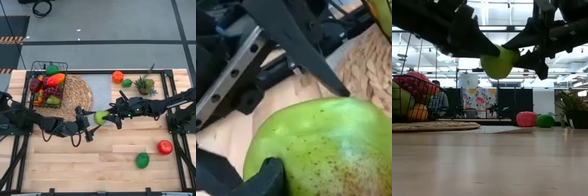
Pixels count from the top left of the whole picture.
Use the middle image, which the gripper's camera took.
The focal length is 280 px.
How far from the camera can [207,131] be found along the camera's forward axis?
600 millimetres

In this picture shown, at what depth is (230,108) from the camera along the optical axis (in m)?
0.212

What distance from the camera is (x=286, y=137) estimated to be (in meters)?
0.109

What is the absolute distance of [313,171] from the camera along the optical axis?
0.093 m

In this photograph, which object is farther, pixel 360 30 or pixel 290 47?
pixel 360 30

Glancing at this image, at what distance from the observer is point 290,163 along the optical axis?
10.1cm

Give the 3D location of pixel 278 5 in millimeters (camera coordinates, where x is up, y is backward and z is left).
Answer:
(50, -160, 8)

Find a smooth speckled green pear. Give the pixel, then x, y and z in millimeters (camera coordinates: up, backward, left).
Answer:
(330, 184), at (-28, -89, -12)

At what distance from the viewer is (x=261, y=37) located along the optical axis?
0.188m

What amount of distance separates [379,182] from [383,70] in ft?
1.093

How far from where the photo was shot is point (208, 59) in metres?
0.181

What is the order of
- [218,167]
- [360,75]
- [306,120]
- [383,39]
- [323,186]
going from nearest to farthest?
[323,186]
[306,120]
[218,167]
[360,75]
[383,39]

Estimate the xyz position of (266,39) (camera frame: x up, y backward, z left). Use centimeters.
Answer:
(3.8, -19.2, 1.7)

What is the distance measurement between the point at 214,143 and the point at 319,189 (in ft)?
1.588

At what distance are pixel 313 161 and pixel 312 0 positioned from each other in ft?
0.469

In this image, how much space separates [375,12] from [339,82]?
0.876 ft

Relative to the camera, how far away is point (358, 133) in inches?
4.01

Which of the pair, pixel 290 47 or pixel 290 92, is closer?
pixel 290 47
